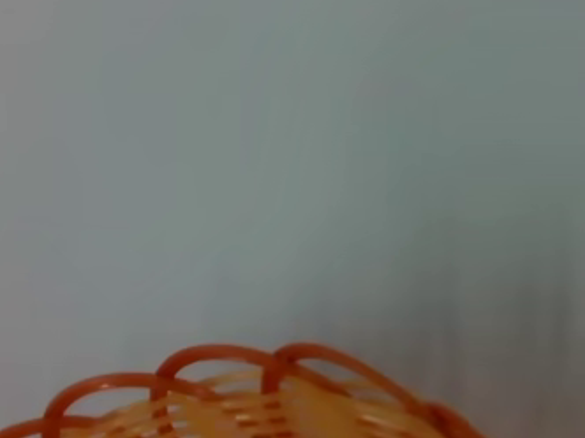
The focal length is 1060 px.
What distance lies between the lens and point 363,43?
0.314 meters

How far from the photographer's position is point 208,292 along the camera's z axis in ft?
1.061

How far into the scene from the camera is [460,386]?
10.01 inches

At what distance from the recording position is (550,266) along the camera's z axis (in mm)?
248

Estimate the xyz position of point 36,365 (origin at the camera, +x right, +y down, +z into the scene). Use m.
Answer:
(-0.085, 0.049, 0.369)

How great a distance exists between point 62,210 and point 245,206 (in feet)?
0.303

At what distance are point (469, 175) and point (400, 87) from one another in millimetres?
40

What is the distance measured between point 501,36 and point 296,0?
8.4 cm

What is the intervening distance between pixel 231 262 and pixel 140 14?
0.122 m

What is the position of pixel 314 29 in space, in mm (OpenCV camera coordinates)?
(7, -59, 330)

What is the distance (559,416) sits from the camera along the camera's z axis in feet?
0.770

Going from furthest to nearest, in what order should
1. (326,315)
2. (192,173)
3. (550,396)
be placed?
(192,173) → (326,315) → (550,396)

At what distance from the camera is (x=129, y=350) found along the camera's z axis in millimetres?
339

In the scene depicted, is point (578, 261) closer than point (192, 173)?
Yes

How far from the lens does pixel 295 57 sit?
332mm

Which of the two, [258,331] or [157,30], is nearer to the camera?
[258,331]

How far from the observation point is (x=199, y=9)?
0.373 metres

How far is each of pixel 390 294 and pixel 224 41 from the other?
0.405 ft

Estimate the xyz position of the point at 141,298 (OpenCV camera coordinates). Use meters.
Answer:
(-0.047, 0.025, 0.344)

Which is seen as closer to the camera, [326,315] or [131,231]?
[326,315]

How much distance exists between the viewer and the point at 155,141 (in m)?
0.366

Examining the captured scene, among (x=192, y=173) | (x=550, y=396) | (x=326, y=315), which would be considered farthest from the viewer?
(x=192, y=173)

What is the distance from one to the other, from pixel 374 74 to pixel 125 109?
112mm
